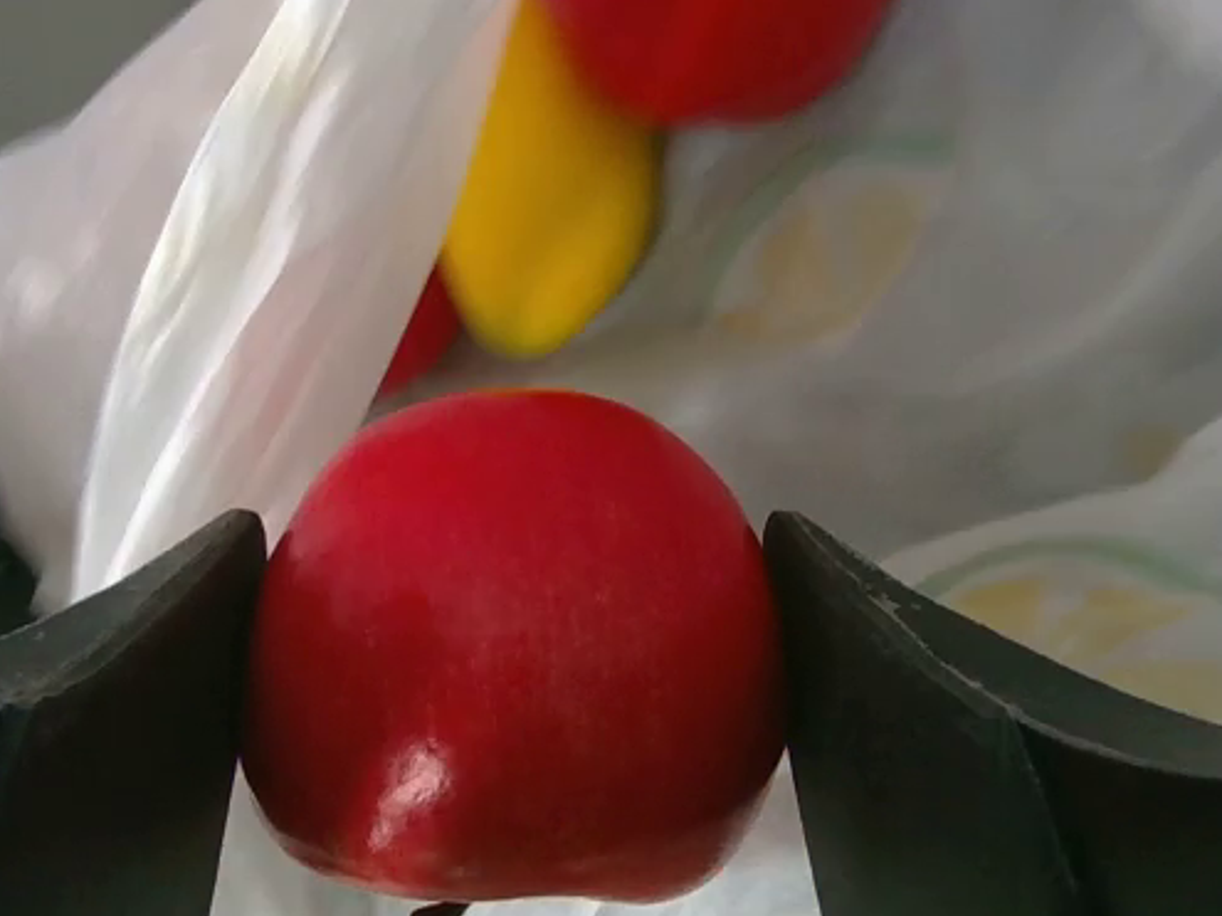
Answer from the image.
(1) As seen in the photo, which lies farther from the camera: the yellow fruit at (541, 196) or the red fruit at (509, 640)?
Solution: yellow fruit
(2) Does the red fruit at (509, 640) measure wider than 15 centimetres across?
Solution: no
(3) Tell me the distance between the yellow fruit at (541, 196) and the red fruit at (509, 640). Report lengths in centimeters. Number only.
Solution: 13.9
